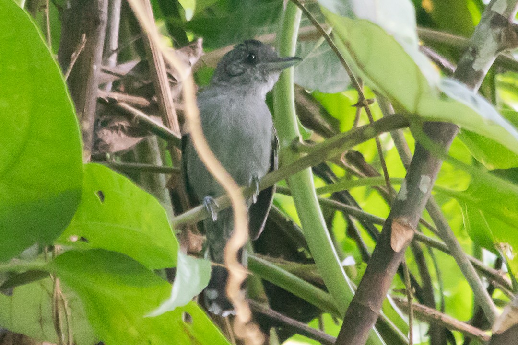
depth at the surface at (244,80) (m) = 0.520
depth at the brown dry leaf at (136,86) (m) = 0.425
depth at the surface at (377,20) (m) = 0.260
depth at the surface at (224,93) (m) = 0.509
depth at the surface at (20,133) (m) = 0.289
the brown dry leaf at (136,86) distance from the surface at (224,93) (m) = 0.093
